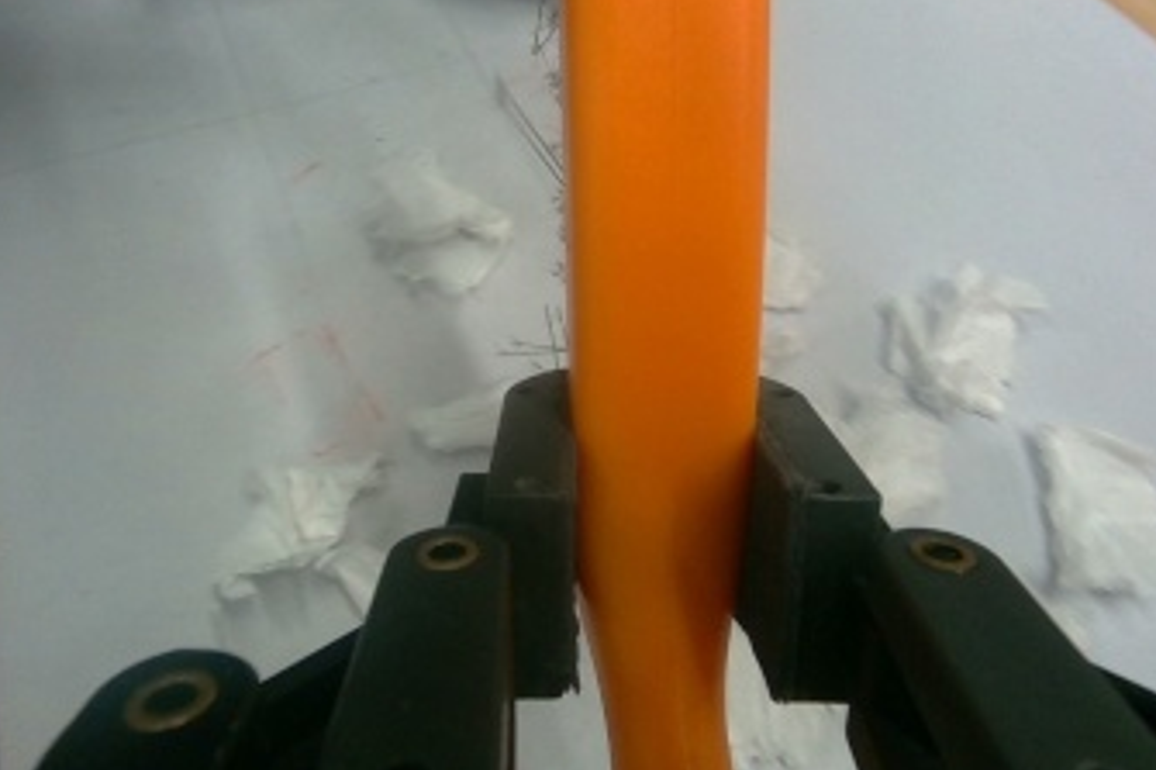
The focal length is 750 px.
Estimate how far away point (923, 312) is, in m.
0.257
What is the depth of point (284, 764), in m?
0.062
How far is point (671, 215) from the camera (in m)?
0.081
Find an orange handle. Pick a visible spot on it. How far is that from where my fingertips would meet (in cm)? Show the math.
Where the fingertips would meet: at (641, 436), depth ≈ 11.2 cm
Orange handle: at (660, 39), depth ≈ 7.7 cm
Forward = object depth - fingertip depth = 7.7 - 11.2 = -3.5 cm
Right of the fingertips ≈ -0.1 cm
Down from the fingertips ≈ -4.3 cm
Straight-line distance = √(forward² + right² + down²) = √((-3.5)² + (-0.1)² + (-4.3)²) = 5.5 cm
